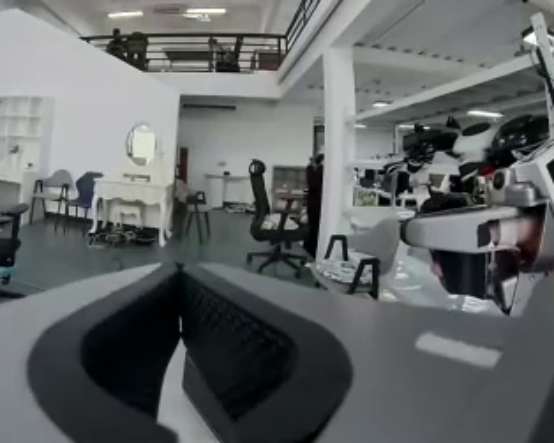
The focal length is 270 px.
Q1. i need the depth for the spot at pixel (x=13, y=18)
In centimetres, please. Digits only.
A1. 208.0

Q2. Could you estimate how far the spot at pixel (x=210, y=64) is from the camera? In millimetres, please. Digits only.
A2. 4634

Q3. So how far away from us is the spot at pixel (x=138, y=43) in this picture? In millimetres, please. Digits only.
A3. 4358

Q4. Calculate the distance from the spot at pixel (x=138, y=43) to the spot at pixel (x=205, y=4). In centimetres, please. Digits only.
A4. 340.0

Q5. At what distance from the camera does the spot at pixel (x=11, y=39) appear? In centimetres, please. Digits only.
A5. 219.0

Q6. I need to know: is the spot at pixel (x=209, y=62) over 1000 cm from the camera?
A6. no

